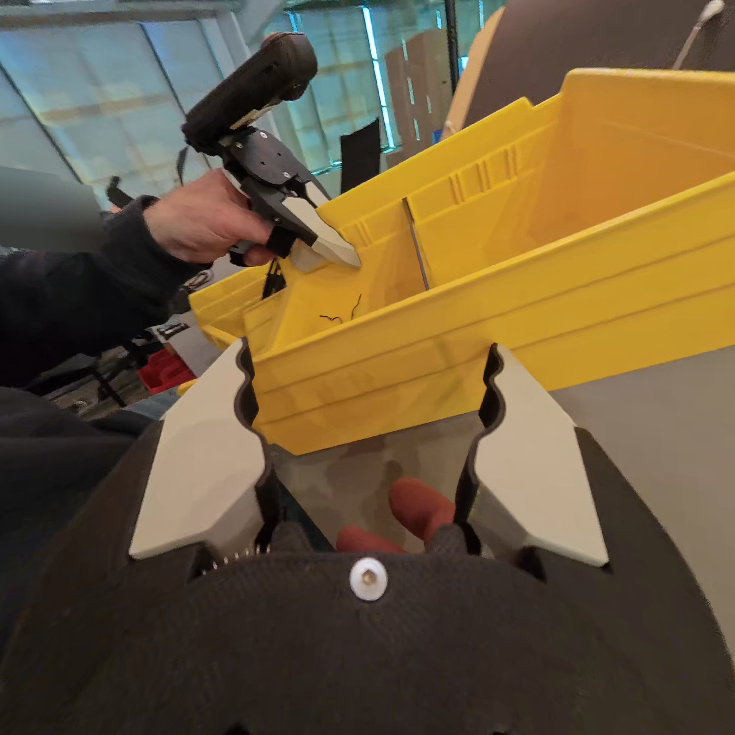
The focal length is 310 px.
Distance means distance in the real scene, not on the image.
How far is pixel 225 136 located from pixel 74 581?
0.31m

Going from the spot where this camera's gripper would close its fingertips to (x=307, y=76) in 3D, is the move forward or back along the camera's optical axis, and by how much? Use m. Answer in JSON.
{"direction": "forward", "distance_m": 0.072}

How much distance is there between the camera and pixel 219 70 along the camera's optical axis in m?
4.12

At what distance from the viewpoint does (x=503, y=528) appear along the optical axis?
0.210ft

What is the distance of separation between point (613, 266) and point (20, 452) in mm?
306

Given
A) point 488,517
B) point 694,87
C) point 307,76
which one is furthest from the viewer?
point 307,76

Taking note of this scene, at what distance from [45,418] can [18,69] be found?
5.38 metres

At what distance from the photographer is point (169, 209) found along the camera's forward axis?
0.919 feet

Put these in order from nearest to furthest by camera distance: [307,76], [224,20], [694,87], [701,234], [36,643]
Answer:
[36,643], [701,234], [694,87], [307,76], [224,20]

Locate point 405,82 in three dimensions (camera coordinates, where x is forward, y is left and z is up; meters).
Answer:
(3.315, -0.405, 3.064)

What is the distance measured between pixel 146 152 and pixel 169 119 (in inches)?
21.06

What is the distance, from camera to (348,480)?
25.4 cm

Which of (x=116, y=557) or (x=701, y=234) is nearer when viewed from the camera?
(x=116, y=557)

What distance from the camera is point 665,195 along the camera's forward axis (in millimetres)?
173

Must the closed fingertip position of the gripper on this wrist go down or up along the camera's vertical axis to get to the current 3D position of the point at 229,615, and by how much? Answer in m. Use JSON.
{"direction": "down", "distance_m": 0.051}

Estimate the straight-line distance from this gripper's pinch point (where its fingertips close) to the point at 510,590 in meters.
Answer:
0.12

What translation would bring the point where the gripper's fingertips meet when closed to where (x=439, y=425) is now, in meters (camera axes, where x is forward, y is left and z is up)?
(0.121, -0.064, -0.067)

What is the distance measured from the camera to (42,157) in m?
3.43

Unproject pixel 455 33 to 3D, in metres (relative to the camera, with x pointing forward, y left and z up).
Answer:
(1.485, -0.423, 1.608)

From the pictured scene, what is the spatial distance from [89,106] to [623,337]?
5553mm

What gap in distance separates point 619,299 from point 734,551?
0.481ft

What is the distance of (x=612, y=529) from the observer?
0.199 feet

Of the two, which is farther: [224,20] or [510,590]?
[224,20]

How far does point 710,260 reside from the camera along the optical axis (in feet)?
0.39

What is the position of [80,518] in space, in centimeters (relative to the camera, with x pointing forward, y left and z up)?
(6.1, 5.7, -3.0)

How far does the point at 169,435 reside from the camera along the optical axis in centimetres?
8.0

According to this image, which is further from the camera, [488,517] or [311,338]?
[311,338]
